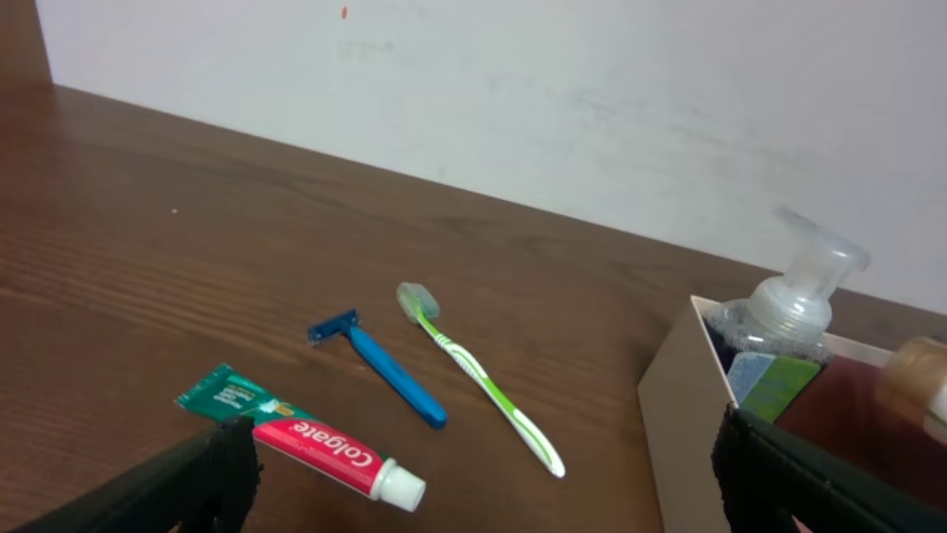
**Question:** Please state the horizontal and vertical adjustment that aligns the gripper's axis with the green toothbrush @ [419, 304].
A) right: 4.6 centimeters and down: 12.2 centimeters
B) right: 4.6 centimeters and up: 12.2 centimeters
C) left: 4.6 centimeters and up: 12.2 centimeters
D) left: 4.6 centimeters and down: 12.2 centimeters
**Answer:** D)

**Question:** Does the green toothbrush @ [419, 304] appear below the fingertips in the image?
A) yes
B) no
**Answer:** B)

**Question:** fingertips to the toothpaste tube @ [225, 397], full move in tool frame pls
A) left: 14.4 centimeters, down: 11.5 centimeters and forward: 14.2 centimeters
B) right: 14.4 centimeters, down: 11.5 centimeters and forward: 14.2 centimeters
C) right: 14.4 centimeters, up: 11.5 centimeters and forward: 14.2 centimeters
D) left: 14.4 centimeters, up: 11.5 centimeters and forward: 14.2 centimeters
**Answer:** A)

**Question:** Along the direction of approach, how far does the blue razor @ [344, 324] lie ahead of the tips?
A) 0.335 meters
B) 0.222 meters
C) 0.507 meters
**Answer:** B)

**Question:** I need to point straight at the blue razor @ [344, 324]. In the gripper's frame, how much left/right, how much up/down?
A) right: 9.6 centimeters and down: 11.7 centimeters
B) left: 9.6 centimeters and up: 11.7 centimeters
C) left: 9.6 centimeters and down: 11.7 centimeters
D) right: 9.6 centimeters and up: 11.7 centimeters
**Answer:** C)

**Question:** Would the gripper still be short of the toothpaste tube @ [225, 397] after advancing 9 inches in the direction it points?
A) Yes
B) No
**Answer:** B)

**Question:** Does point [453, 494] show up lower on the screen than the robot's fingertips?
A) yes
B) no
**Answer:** A)

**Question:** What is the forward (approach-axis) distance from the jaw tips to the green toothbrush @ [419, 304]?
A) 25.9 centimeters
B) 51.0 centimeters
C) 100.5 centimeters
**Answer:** A)

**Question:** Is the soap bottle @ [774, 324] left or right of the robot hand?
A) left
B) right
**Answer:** B)

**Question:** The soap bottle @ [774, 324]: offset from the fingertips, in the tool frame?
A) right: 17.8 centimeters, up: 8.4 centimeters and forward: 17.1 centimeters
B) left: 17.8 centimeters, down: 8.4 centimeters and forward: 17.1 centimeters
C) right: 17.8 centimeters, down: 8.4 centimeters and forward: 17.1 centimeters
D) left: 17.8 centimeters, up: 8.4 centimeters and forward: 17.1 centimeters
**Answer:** C)

